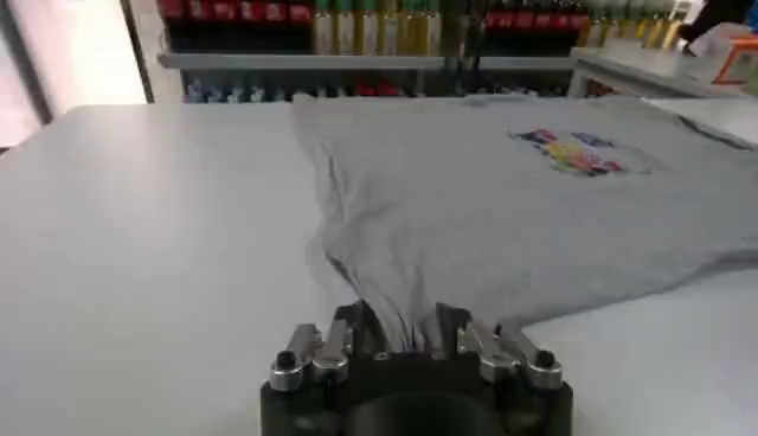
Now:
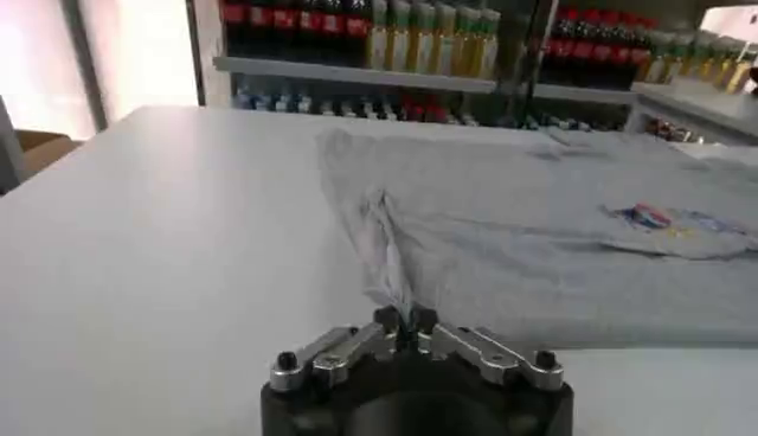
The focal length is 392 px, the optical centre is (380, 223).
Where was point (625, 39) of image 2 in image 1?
[563, 6]
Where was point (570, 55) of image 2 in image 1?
[512, 25]
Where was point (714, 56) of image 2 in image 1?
[647, 16]
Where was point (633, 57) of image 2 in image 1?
[573, 23]
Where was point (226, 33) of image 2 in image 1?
[168, 30]
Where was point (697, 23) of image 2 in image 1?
out of view
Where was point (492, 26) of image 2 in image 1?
[433, 3]
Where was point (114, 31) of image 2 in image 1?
[51, 35]
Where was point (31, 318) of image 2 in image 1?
out of view
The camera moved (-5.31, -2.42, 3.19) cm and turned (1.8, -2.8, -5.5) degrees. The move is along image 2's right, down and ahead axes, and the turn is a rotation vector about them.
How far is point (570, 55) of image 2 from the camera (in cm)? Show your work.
Match in image 1: (512, 25)
Lens distortion: small
Without the rotation = (512, 25) rotated by (-1.8, 2.8, 5.5) degrees = (550, 51)
Disparity in x = 550 - 570 = -20 px
Pixels from centre = 550 - 380 = 170 px
Depth = (focal length * move right - pixels from centre * move ahead) / disparity = (392 * (-5.31) - 170 * 3.19) / (-20) = (-2081.52 - 542.3) / (-20) = -2623.82 / (-20) = 131.2 cm
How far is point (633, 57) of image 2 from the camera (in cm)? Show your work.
Match in image 1: (573, 23)
Lens distortion: small
Without the rotation = (573, 23) rotated by (-1.8, 2.8, 5.5) degrees = (612, 54)
Disparity in x = 612 - 633 = -21 px
Pixels from centre = 612 - 380 = 232 px
Depth = (focal length * move right - pixels from centre * move ahead) / disparity = (392 * (-5.31) - 232 * 3.19) / (-21) = (-2081.52 - 740.08) / (-21) = -2821.6 / (-21) = 134.4 cm
